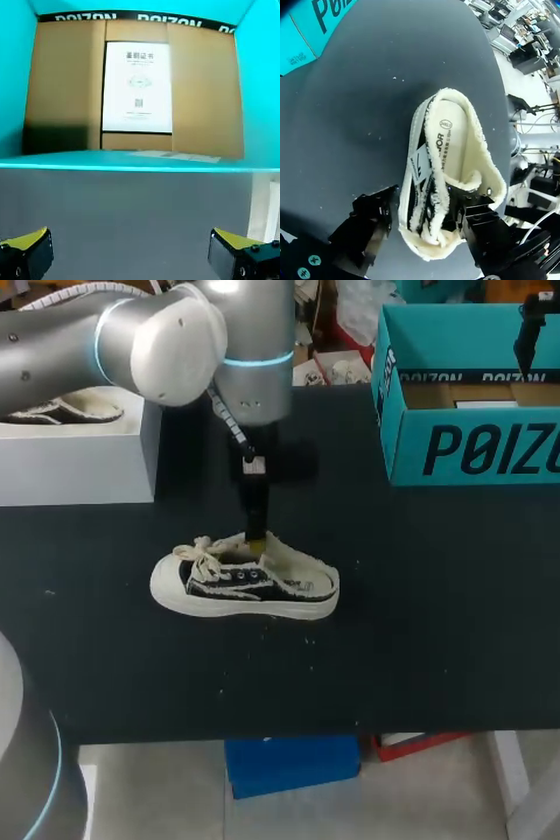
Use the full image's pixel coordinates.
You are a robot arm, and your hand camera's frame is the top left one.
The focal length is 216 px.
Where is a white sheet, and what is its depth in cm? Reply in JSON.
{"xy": [135, 86], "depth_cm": 34.8}
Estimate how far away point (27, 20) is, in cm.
29.3
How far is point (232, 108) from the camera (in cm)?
34.6
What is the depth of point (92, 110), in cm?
34.7
